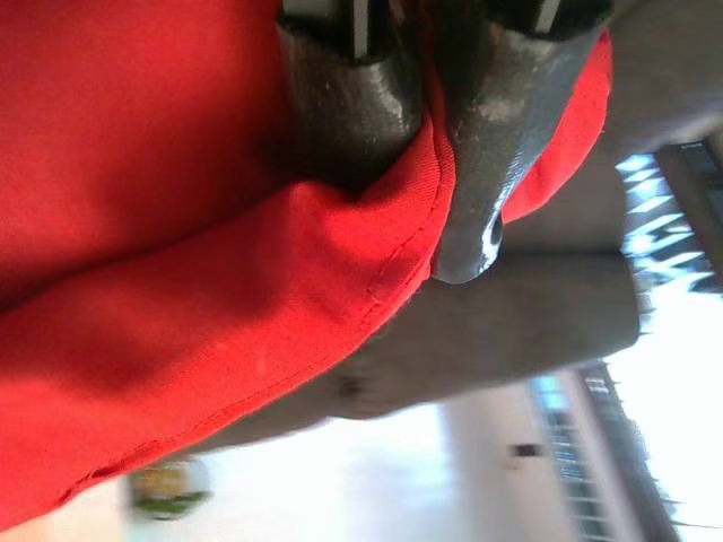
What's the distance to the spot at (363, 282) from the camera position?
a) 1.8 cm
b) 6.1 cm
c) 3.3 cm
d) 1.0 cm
b) 6.1 cm
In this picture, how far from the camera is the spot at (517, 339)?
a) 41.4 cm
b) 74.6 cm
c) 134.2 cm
b) 74.6 cm
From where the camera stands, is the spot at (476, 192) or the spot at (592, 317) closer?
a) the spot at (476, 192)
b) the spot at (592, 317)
a) the spot at (476, 192)
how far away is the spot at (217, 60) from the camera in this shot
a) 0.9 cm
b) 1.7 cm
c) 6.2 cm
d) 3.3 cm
c) 6.2 cm
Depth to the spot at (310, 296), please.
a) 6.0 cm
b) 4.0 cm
a) 6.0 cm
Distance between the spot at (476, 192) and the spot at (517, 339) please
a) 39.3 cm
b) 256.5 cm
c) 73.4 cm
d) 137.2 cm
c) 73.4 cm
